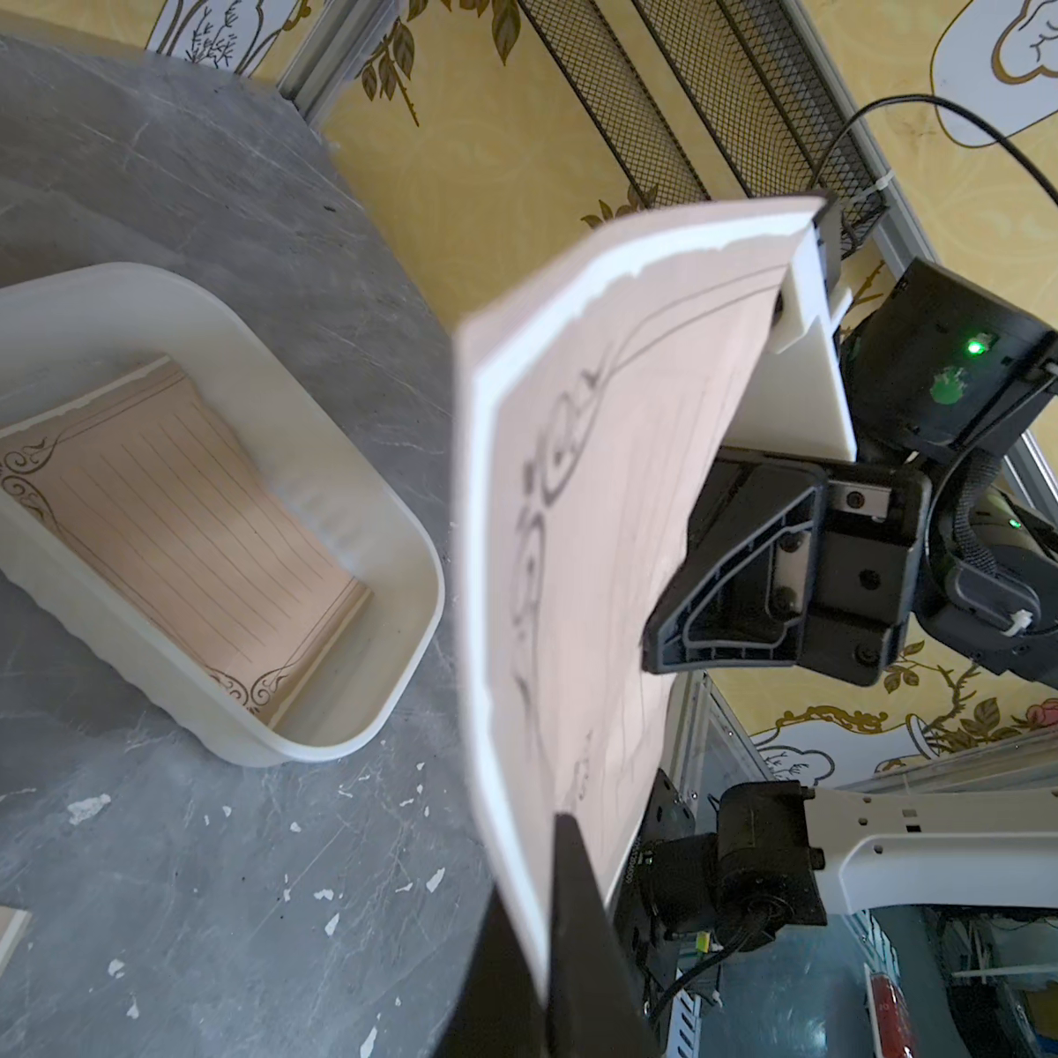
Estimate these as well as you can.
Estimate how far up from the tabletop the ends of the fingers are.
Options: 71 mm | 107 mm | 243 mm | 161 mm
243 mm

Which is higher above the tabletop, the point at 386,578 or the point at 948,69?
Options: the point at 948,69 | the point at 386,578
the point at 948,69

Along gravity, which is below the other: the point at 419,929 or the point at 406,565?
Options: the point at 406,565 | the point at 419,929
the point at 419,929

